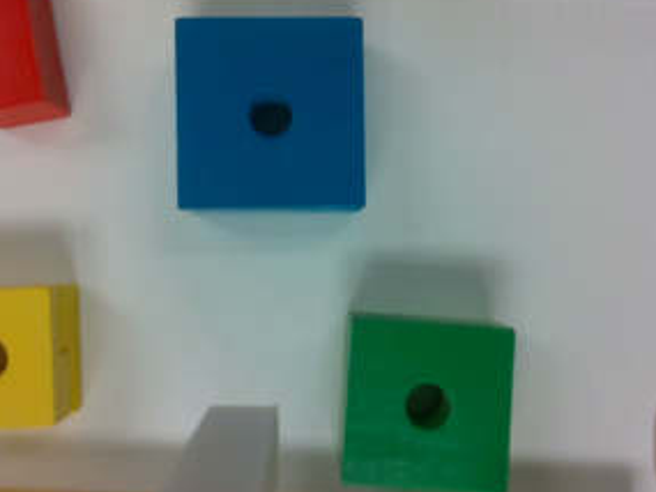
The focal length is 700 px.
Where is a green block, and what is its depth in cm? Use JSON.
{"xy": [429, 385], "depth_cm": 27.3}
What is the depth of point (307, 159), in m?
0.257
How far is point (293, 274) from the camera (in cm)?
28.5
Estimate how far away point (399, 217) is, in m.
0.286
